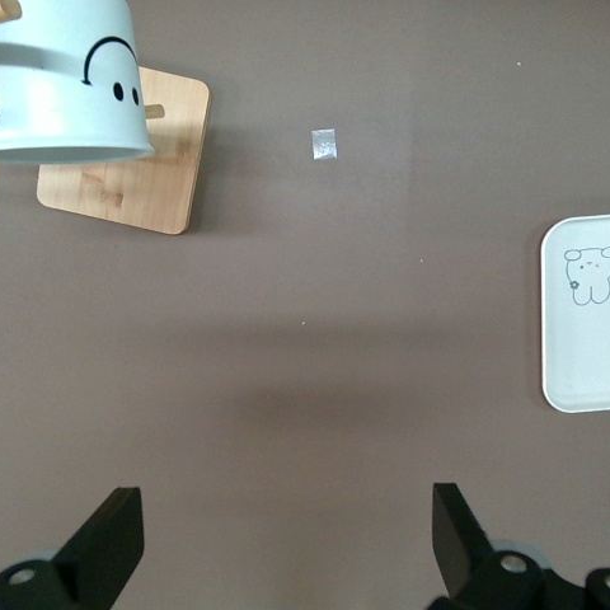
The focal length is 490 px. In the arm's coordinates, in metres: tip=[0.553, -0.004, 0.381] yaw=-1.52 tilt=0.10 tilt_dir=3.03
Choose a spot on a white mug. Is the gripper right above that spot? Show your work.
White mug: at (51, 75)
Where the gripper would land: (317, 303)
Offset right in the image: about -0.118 m
Offset up in the image: about 0.161 m
Image right, in the arm's axes = (cos(yaw), sin(yaw)) = (cos(-1.52), sin(-1.52)) = (0.051, -0.999)
Image up, in the arm's axes = (-sin(yaw), cos(yaw)) = (0.999, 0.051)
Move = offset right * image right + offset up * image up = -0.118 * (0.051, -0.999) + 0.161 * (0.999, 0.051) = (0.155, 0.126) m
Goal = tip + move = (0.553, -0.004) + (0.155, 0.126) = (0.708, 0.122) m
Distance to move = sqrt(0.155^2 + 0.126^2) = 0.200 m
Lined up (within 0.02 m)? 0.200 >= 0.02, so no
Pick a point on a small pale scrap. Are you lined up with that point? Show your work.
Small pale scrap: at (324, 145)
Where the gripper would land: (317, 303)
Offset right in the image: about 0.011 m
Offset up in the image: about 0.168 m
Image right, in the arm's axes = (cos(yaw), sin(yaw)) = (cos(-1.52), sin(-1.52)) = (0.051, -0.999)
Image up, in the arm's axes = (-sin(yaw), cos(yaw)) = (0.999, 0.051)
Move = offset right * image right + offset up * image up = 0.011 * (0.051, -0.999) + 0.168 * (0.999, 0.051) = (0.168, -0.002) m
Goal = tip + move = (0.553, -0.004) + (0.168, -0.002) = (0.721, -0.006) m
Distance to move = sqrt(0.168^2 + (-0.002)^2) = 0.168 m
Lined up (within 0.02 m)? 0.168 >= 0.02, so no
